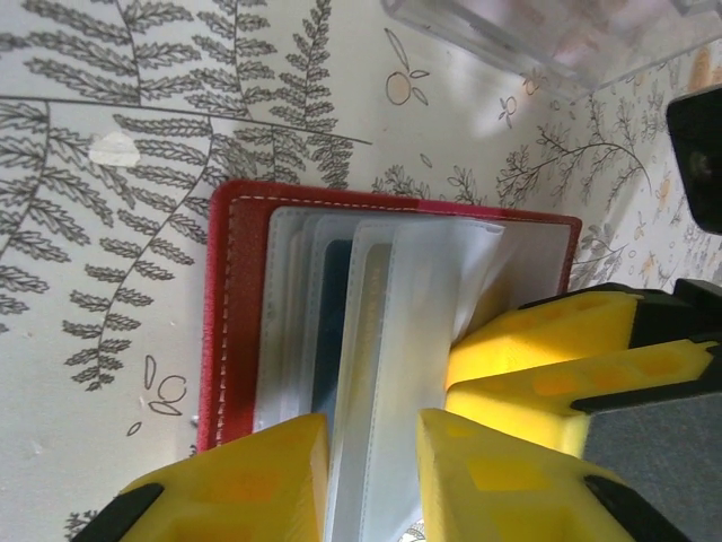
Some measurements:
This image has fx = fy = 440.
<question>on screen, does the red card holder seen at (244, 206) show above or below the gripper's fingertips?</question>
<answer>above</answer>
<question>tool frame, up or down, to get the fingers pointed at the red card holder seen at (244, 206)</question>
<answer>up</answer>
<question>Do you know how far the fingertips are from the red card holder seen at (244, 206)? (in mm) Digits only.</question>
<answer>54</answer>
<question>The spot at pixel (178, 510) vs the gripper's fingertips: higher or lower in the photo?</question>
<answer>lower</answer>
